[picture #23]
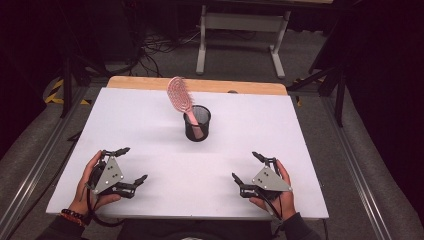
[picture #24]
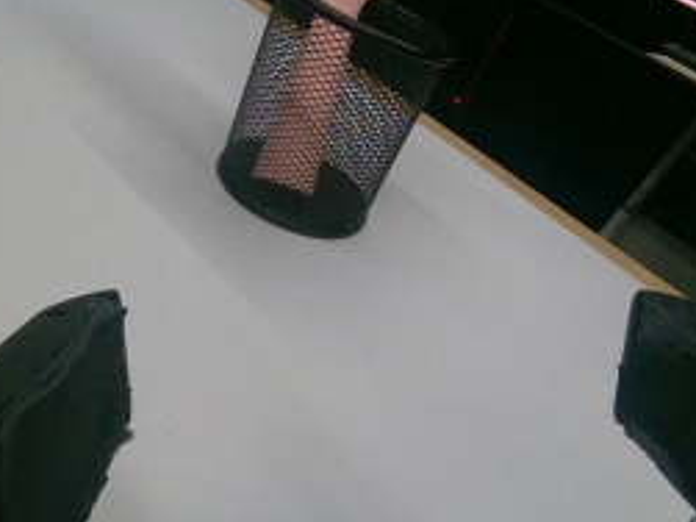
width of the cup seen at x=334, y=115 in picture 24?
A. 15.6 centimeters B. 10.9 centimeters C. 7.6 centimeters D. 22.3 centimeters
C

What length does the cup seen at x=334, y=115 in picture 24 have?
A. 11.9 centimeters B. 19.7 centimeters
A

